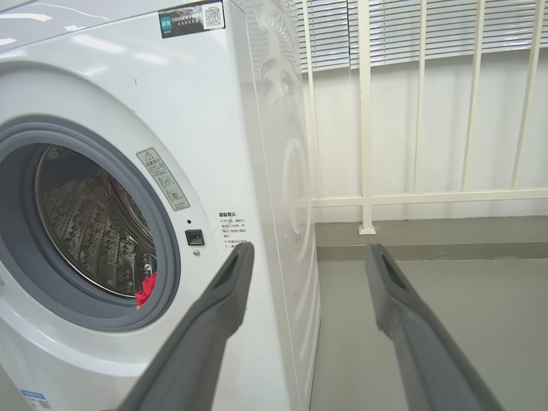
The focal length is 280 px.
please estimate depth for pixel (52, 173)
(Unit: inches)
23.2in
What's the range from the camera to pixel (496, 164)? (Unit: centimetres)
109.5cm
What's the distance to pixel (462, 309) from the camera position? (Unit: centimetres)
80.2cm
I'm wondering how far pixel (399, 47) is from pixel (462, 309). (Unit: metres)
0.972m
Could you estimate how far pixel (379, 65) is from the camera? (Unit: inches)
44.7in
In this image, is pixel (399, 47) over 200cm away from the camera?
no
